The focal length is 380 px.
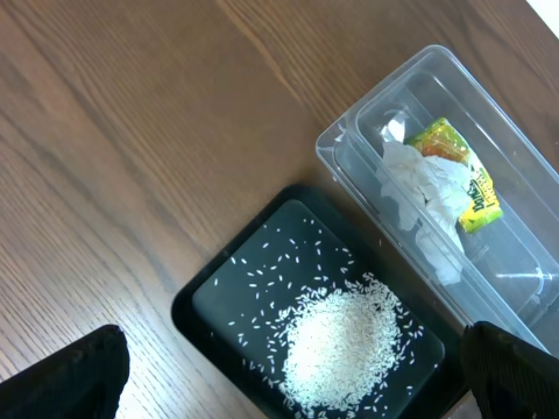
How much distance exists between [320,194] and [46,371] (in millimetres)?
364

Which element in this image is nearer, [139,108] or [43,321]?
[43,321]

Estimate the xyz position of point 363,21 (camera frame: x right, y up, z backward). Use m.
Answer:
(0.104, 0.230, -0.457)

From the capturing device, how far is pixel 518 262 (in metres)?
0.43

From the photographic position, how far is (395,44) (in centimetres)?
45.9

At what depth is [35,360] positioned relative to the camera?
36.3cm

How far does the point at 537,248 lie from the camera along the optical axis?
43.6 cm

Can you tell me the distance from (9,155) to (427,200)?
16.84 inches

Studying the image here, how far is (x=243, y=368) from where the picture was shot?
383mm

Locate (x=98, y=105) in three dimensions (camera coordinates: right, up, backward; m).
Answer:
(-0.190, 0.110, -0.403)

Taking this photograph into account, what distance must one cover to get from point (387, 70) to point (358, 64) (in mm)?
37

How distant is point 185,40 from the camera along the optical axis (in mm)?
425

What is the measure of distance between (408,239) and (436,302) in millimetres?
79

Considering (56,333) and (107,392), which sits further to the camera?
(56,333)

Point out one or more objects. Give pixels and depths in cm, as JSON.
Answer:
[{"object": "rice", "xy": [339, 341], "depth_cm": 39.8}]

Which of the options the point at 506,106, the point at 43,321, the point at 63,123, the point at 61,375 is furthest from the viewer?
the point at 506,106

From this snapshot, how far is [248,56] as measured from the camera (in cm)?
43.1

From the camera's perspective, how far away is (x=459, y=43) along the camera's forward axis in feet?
1.55
